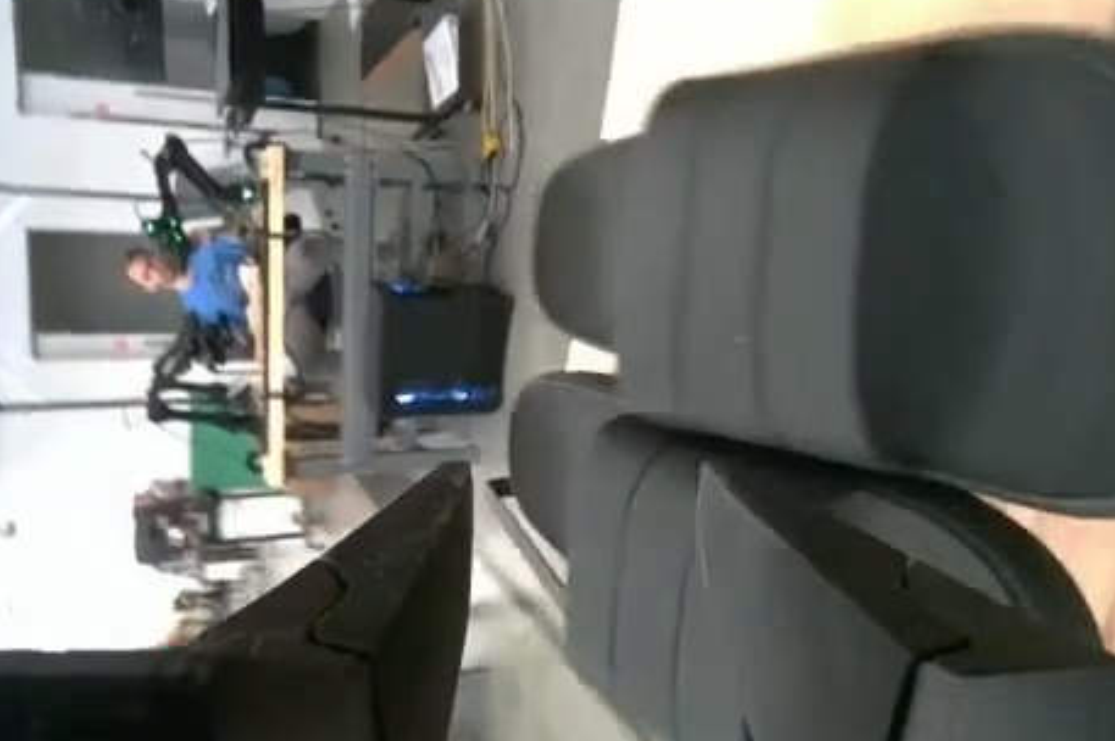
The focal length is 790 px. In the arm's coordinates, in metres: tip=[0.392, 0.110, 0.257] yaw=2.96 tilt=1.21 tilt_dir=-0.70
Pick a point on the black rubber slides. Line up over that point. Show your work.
Black rubber slides: pixel (891, 291)
Going straight down, the gripper lands at: (985, 500)
Error right in the image ≈ -0.003 m
Error up in the image ≈ 0.038 m
Image right, in the arm's axes = (cos(yaw), sin(yaw)) = (cos(2.96), sin(2.96)) = (-0.984, 0.181)
Image up, in the arm's axes = (-sin(yaw), cos(yaw)) = (-0.181, -0.984)
Move = error right × image right + error up × image up = -0.003 × (-0.984, 0.181) + 0.038 × (-0.181, -0.984) = (-0.004, -0.038) m
Target = tip + move = (0.392, 0.110) + (-0.004, -0.038) = (0.388, 0.072) m
Length of the move = √((-0.004)² + (-0.038)²) = 0.038 m
Lined up before the move (within 0.02 m)? 0.038 ≥ 0.02, so no
